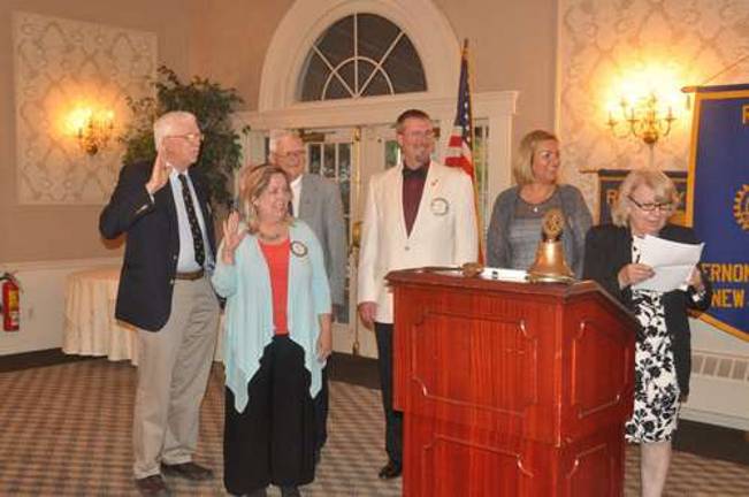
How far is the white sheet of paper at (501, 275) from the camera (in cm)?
228.9
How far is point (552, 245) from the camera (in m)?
2.30
